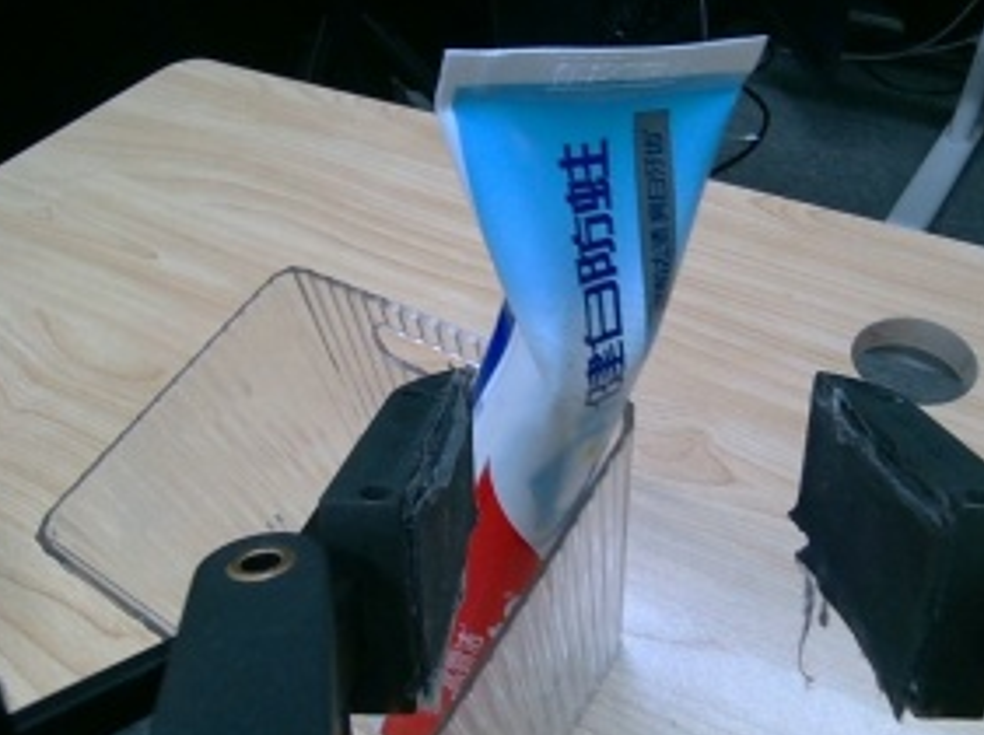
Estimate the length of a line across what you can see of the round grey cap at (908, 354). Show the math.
True size ≈ 4.9 cm
Endpoints: (861, 333), (973, 384)
Size in pixels = √((973 − 861)² + (384 − 333)²) = 123 px
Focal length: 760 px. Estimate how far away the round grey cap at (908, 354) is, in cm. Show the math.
Distance = focal length × true size ÷ size in pixels = 760 × 4.9 ÷ 123 = 30.3 cm
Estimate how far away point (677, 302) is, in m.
0.35
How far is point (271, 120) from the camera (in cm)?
48.7
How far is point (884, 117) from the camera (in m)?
1.55
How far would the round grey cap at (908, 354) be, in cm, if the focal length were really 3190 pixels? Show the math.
Distance = focal length × true size ÷ size in pixels = 3190 × 4.9 ÷ 123 = 127.1 cm
